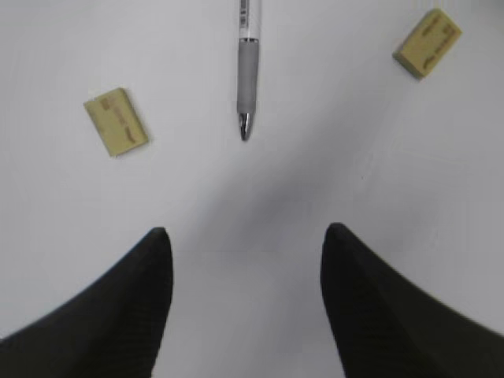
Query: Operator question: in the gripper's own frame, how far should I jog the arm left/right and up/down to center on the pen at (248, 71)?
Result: 0.2 cm to the right, 3.7 cm up
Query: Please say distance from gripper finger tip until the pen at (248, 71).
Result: roughly 12.6 cm
